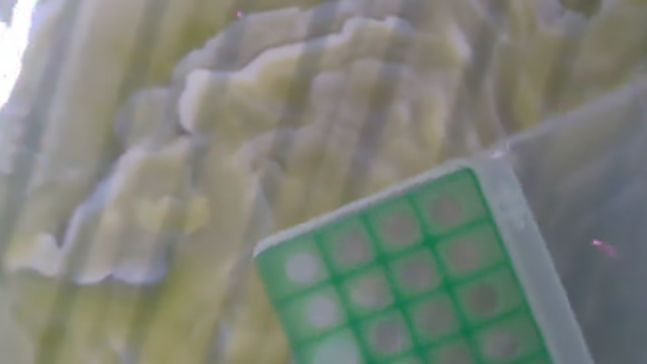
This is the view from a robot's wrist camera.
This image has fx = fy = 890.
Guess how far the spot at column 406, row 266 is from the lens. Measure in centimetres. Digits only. 30.8
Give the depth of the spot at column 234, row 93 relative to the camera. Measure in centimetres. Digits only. 45.0
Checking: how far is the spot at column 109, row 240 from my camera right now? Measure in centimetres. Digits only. 46.5
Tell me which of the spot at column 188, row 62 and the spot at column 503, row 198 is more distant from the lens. spot at column 188, row 62
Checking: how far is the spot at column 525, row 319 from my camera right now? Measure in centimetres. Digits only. 30.5
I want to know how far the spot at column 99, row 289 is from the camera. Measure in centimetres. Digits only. 46.8
